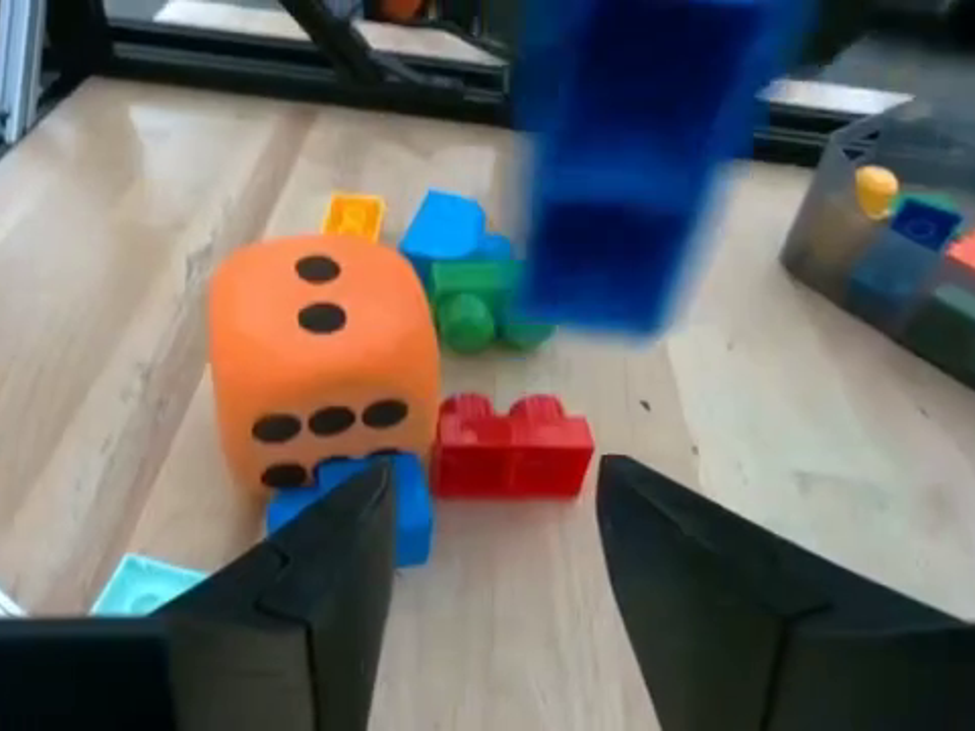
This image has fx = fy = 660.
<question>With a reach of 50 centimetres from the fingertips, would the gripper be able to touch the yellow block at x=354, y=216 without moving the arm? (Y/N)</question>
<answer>Y.</answer>
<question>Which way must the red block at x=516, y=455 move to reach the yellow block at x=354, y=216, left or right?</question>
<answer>Left.</answer>
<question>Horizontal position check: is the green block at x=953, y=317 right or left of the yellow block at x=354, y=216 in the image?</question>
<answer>Right.</answer>
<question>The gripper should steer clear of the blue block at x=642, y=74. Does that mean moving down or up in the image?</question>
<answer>Down.</answer>
